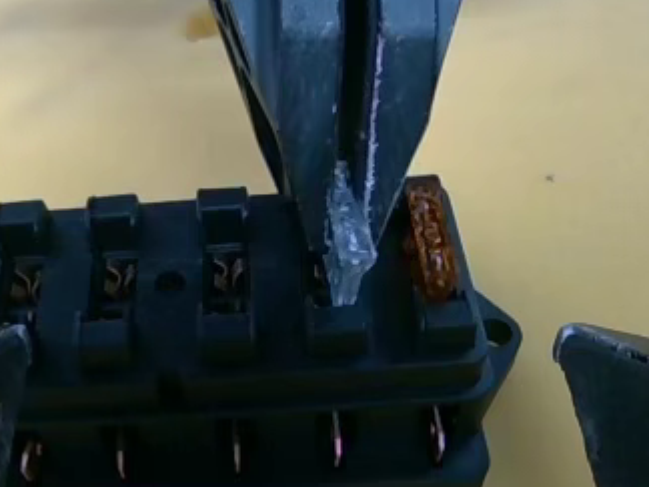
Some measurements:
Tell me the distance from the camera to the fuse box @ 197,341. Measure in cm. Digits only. 10.7
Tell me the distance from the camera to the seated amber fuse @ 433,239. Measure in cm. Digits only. 11.2
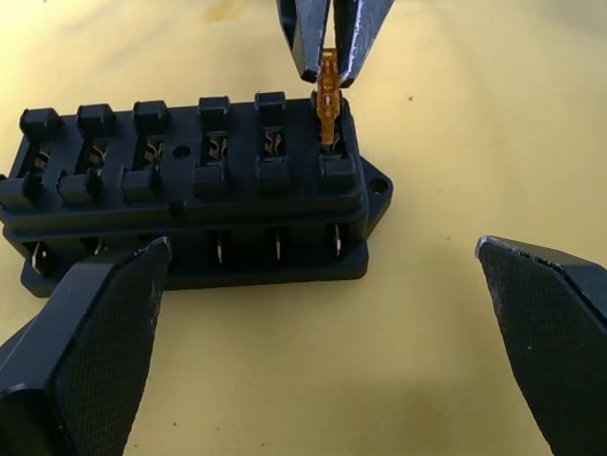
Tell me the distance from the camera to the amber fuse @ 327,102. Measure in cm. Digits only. 10.3
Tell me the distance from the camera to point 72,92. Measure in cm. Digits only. 16.5
